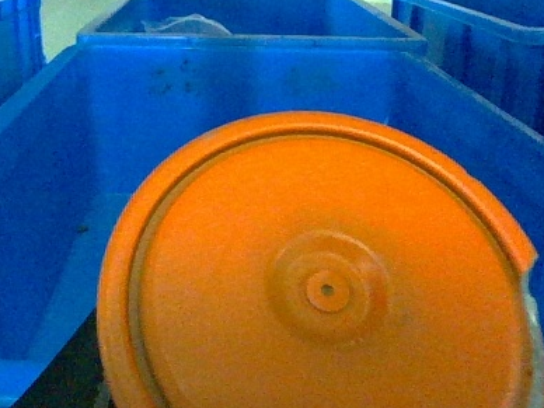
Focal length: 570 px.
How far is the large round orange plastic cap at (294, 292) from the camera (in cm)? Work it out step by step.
Physical span: about 4.9 cm
Edge pixels: (100, 292), (526, 292)
Span in pixels = 526 - 100 = 426 px
Distance = focal length * physical span / span in pixels = 570 * 4.9 / 426 = 6.6 cm
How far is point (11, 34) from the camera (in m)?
0.845
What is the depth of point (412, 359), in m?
0.062
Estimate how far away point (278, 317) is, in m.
0.063
